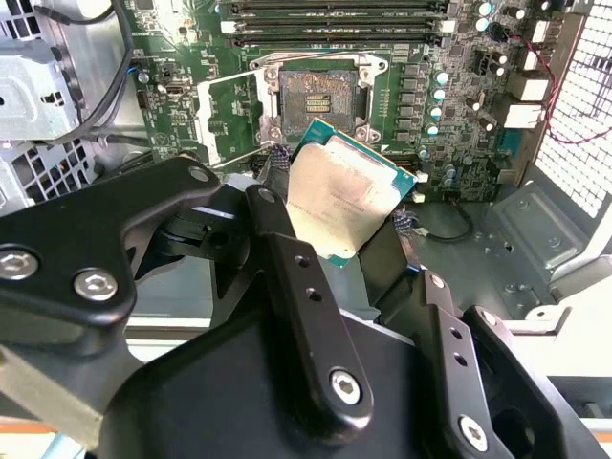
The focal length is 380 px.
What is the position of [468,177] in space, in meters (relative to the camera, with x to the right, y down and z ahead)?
(0.144, -0.044, 0.332)

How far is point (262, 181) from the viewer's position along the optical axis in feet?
0.429

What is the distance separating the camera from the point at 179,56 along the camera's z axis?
281 millimetres

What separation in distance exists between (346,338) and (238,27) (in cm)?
24.9

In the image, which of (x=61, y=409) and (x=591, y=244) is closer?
(x=61, y=409)

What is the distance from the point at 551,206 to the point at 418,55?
0.463 ft

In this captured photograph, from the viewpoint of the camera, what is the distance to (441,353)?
83 mm

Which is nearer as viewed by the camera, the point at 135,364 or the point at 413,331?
the point at 135,364

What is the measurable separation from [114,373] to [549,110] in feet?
1.002

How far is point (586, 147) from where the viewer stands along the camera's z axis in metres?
0.228

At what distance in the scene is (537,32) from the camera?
0.252 m

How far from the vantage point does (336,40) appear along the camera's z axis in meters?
0.270

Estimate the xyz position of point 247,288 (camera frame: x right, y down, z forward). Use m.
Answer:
(-0.014, 0.015, 0.092)

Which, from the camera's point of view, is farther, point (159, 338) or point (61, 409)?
point (159, 338)

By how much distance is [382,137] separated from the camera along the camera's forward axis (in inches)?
12.30

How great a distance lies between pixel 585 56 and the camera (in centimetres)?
22.9

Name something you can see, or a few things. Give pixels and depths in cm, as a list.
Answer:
- cpu [339,206]: 15.1 cm
